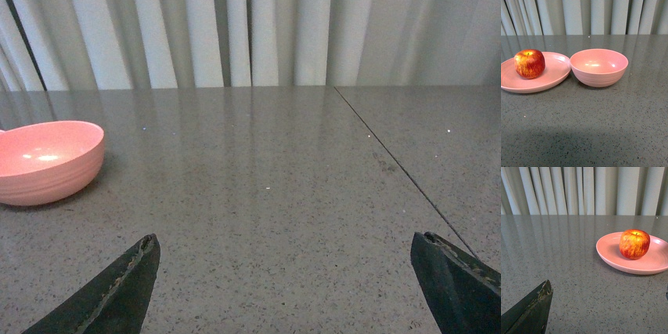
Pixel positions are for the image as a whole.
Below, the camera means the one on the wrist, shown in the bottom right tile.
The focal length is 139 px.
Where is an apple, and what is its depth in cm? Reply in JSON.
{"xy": [634, 243], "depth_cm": 30.2}
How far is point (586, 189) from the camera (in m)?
0.652
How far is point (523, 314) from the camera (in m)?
0.067
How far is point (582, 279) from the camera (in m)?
0.280
